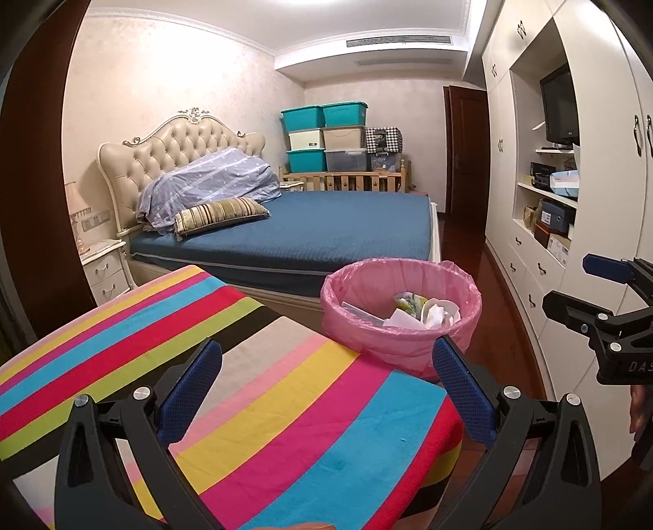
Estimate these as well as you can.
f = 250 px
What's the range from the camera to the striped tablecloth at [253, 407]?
about 8.2 inches
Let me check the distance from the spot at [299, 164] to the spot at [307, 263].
about 113.5 inches
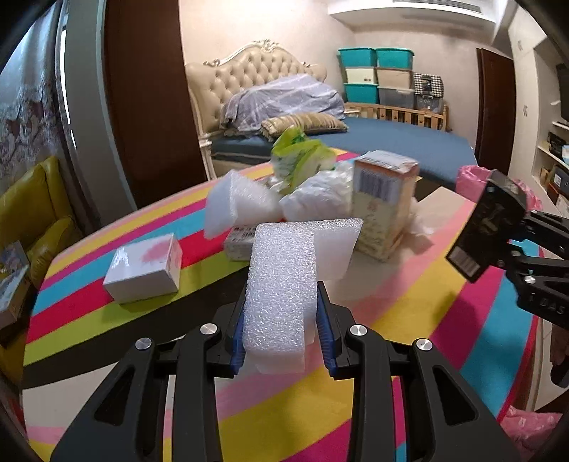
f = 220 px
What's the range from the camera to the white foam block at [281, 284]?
about 4.2 inches
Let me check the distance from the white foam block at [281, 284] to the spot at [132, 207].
about 61.3 inches
